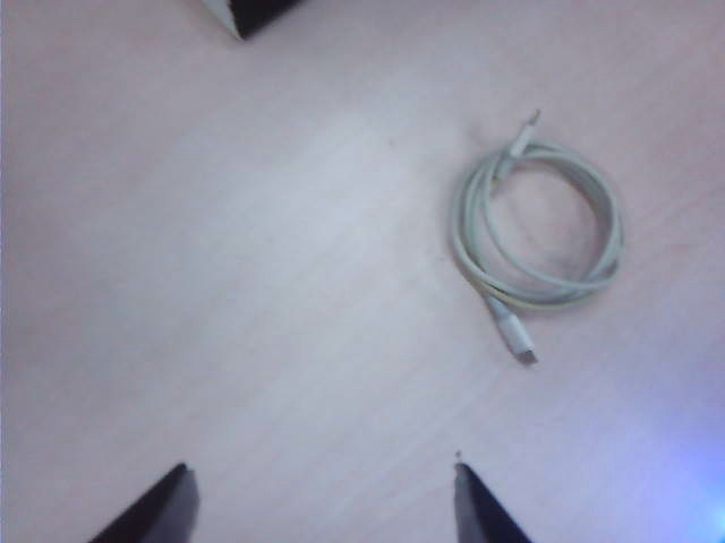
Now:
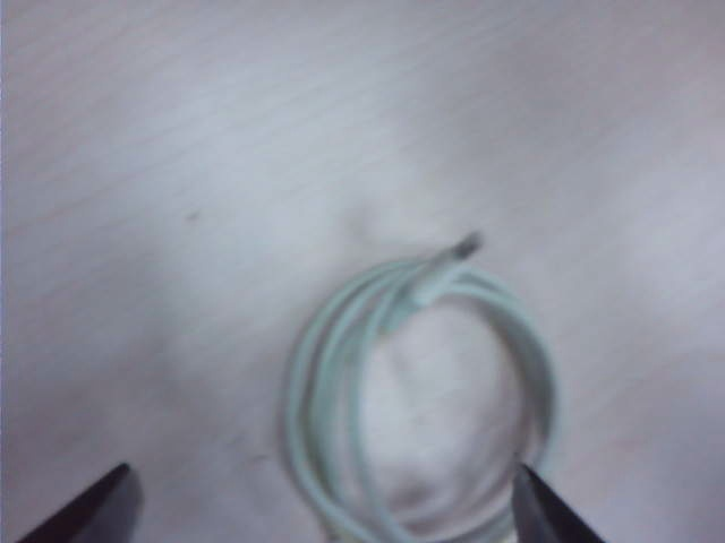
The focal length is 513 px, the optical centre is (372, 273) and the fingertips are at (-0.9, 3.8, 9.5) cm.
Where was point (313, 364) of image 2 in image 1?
[461, 205]
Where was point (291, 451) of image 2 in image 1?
[457, 251]
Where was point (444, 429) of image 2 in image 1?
[548, 242]
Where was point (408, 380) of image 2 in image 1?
[520, 215]
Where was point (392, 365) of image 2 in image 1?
[508, 207]
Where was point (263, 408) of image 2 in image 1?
[439, 234]
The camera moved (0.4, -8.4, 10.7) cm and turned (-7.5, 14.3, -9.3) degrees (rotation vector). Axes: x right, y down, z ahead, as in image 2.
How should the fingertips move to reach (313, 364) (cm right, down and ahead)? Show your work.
Match in image 1: (461, 205)
Lens distortion: small
Corrected for the turn = (461, 205) rotated by (7.5, -14.3, 9.3) degrees = (348, 142)
Parallax in y = 142 - 364 = -222 px
Pixels from centre = 142 - 273 = -131 px
Depth = (focal length · move down - pixels from centre · move ahead) / parallax = (513 · (-8.4) - (-131) · 10.7) / (-222) = (-4309.2 - (-1401.7)) / (-222) = -2907.5 / (-222) = 13.1 cm
Right of the camera = (x - centre x) · depth / focal length = (313 - 372) · 13.1 / 513 = -1.5 cm
Down from the camera = (y - centre y) · depth / focal length = (364 - 273) · 13.1 / 513 = 2.3 cm
Offset = (right, down, depth) - fingertips = (-1.5, 2.3, 13.1) - (-0.9, 3.8, 9.5) = (-0.6, -1.5, 3.6) cm
Would the fingertips close on that exact spot? no
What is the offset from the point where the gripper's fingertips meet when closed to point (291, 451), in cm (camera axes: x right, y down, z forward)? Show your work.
Match in image 1: (457, 251)
Lens distortion: small
Corrected for the turn = (457, 251) rotated by (7.5, -14.3, 9.3) degrees = (337, 187)
Parallax in y = 187 - 451 = -264 px
Pixels from centre = 187 - 273 = -86 px
Depth = (focal length · move down - pixels from centre · move ahead) / parallax = (513 · (-8.4) - (-86) · 10.7) / (-264) = (-4309.2 - (-920.2)) / (-264) = -3389 / (-264) = 12.8 cm
Right of the camera = (x - centre x) · depth / focal length = (291 - 372) · 12.8 / 513 = -2.0 cm
Down from the camera = (y - centre y) · depth / focal length = (451 - 273) · 12.8 / 513 = 4.4 cm
Offset = (right, down, depth) - fingertips = (-2.0, 4.4, 12.8) - (-0.9, 3.8, 9.5) = (-1.1, 0.6, 3.3) cm
Would the fingertips close on that exact spot? no
